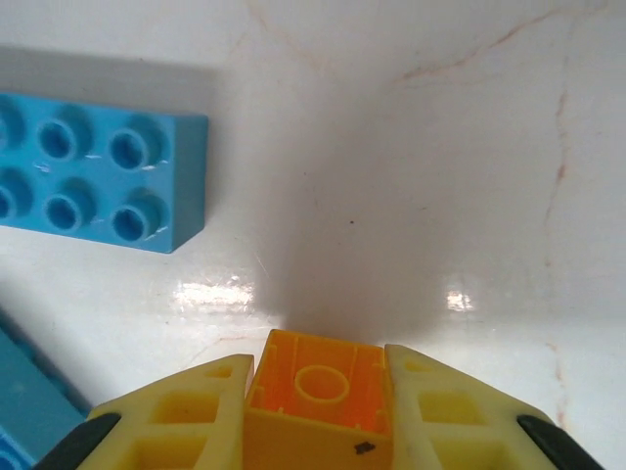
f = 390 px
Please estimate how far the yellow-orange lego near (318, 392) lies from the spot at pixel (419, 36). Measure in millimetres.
83mm
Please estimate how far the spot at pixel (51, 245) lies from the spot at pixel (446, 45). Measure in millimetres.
122mm
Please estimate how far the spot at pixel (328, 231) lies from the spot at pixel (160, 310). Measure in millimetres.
58mm
